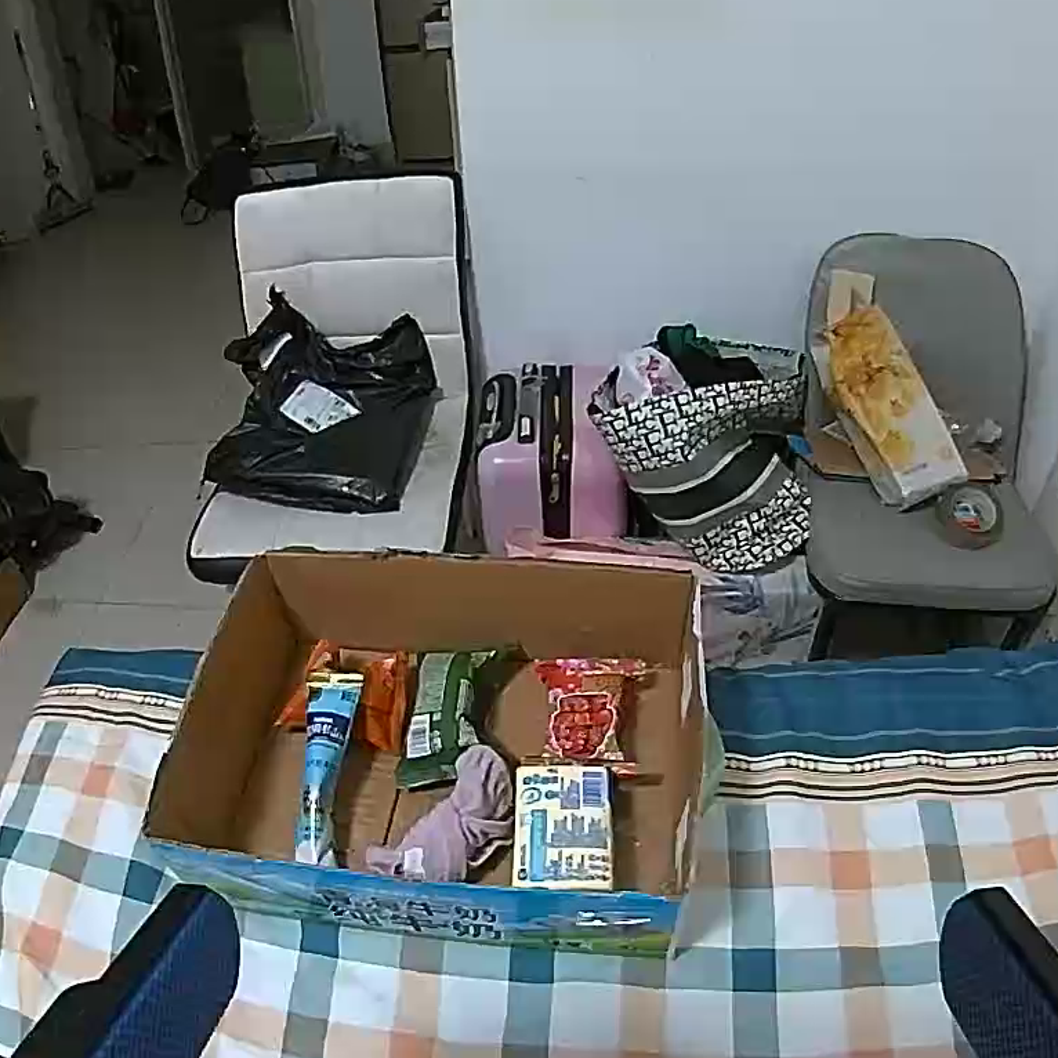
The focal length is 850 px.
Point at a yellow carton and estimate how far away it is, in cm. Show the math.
Position in the image: (566, 825)
Edge pixels: (514, 827), (612, 827)
Size in the image = 612 - 514 = 98 px
True size ≈ 6.2 cm
Distance from the camera = focal length × true size / size in the image = 850 × 6.2 / 98 = 53.8 cm
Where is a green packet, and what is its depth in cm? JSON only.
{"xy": [442, 714], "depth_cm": 60.1}
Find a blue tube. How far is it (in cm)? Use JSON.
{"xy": [325, 756], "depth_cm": 57.2}
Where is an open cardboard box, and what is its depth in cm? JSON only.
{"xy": [207, 707], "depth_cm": 55.4}
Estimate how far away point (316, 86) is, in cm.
321.0
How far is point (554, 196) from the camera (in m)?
1.216
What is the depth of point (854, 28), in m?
0.944
